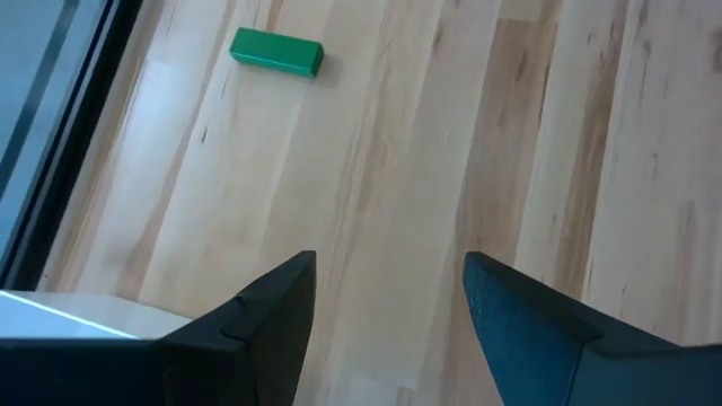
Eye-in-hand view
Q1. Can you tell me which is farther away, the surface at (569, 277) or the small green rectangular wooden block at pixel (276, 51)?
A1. The small green rectangular wooden block at pixel (276, 51)

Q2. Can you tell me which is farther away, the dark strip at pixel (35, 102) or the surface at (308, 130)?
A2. The dark strip at pixel (35, 102)

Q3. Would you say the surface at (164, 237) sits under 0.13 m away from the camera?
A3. No

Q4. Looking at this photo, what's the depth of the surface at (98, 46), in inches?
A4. Approximately 12.6 in

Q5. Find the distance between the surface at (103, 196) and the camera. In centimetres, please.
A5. Approximately 30.9 cm

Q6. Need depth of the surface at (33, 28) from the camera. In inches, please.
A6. Approximately 14.0 in

